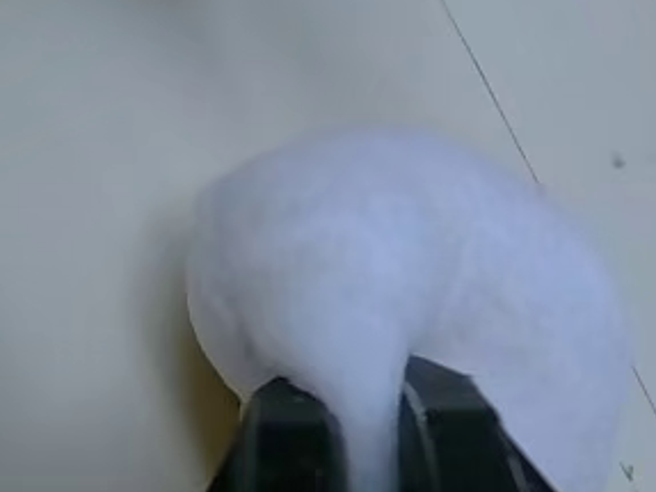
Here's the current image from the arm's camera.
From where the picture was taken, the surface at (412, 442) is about 7 centimeters away.
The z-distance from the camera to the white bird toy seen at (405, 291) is 10 centimeters.
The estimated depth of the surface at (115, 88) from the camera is 14 centimeters.
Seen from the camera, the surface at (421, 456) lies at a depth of 7 centimeters.
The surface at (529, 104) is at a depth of 24 centimeters.
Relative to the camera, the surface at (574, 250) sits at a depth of 12 centimeters.
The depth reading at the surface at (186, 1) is 16 centimeters.
